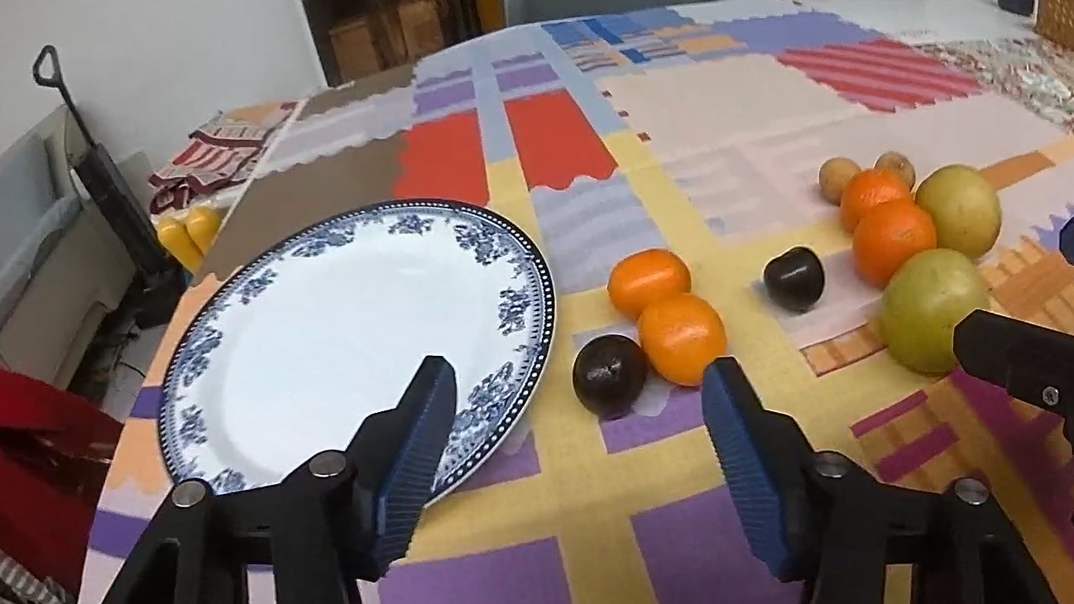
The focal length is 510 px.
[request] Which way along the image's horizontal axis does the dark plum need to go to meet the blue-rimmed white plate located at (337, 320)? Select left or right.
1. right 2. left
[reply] 2
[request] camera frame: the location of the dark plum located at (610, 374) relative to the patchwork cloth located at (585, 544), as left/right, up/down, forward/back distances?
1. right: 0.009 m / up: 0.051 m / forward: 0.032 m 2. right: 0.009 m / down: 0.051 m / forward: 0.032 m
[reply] 1
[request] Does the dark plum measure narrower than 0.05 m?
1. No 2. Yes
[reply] 2
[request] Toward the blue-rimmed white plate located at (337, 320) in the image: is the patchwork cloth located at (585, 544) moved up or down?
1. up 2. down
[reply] 1
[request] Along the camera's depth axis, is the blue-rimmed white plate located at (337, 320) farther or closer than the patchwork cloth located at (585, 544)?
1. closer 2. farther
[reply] 2
